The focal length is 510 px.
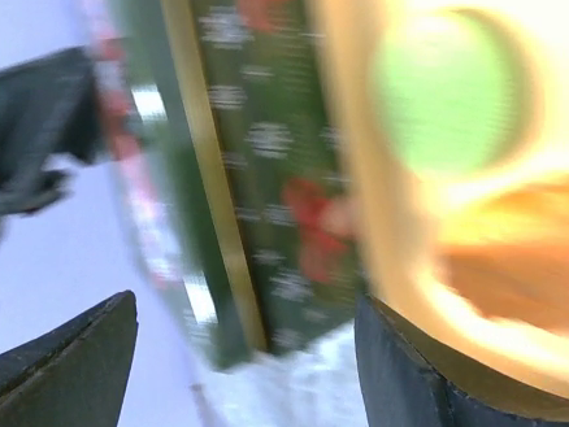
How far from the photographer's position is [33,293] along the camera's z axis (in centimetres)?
57.5

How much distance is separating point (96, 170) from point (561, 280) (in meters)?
0.542

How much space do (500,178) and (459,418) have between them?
0.081 metres

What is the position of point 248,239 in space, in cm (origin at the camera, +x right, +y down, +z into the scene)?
(-1.2, 0.9, 16.8)

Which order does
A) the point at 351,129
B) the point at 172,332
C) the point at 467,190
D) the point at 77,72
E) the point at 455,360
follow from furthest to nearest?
the point at 172,332 > the point at 77,72 > the point at 351,129 > the point at 467,190 > the point at 455,360

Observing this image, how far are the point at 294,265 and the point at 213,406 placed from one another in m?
0.521

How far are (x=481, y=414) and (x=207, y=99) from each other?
119 mm

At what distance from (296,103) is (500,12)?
0.062m

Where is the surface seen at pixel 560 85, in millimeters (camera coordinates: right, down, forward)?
(59, -27, 113)

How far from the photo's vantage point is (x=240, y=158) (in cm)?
16.2

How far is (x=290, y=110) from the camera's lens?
0.161 meters

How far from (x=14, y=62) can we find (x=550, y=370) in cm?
56.7

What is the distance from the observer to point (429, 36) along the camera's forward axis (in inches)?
5.49

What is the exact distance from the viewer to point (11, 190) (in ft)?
0.796

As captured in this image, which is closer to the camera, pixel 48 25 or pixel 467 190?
pixel 467 190

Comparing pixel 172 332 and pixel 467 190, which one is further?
pixel 172 332

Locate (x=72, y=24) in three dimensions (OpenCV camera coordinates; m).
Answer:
(-0.230, -0.205, 0.550)

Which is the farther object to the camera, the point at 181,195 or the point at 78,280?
the point at 78,280

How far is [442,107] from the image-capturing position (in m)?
0.143

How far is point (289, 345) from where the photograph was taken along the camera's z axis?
0.590 ft

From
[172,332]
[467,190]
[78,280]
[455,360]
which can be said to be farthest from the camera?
[172,332]

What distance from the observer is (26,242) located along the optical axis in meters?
0.563

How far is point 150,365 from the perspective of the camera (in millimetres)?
664
